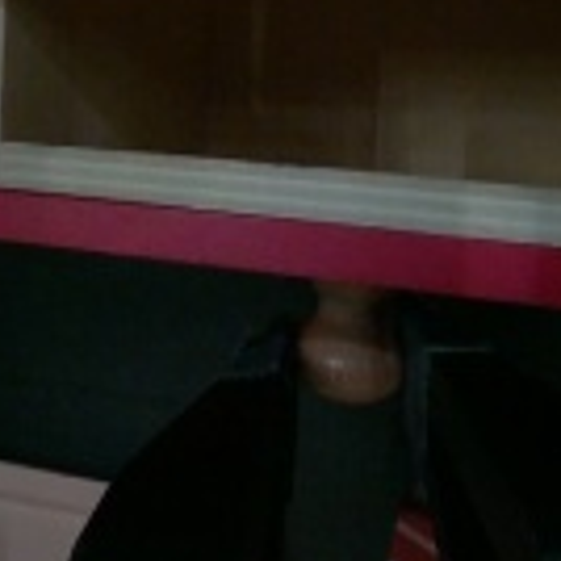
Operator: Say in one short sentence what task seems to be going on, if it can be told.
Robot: No clear task can be made out from this dim, blurry view.
Operator: Tell me how far into the scene the spot seen at [341, 357] sits, measured from the camera. Answer in cm. No need to be exact.
Robot: 13cm.
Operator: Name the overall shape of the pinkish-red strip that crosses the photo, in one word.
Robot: Rectangular
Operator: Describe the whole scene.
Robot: The photo is dim and blurry, with a pale ridged strip and a pinkish-red band running across it at a slight tilt. Above them is a brownish, shadowy area, and below is a dark area with what looks like a black garment open over a dark grey top, with a rounded brown, skin-like patch at its neckline. A bit of red shows near the bottom, and a pale pinkish surface is at the lower left.
Operator: The spot at [307, 450] is how far from the camera? Answer in cm. No need to be exact.
Robot: 20cm.
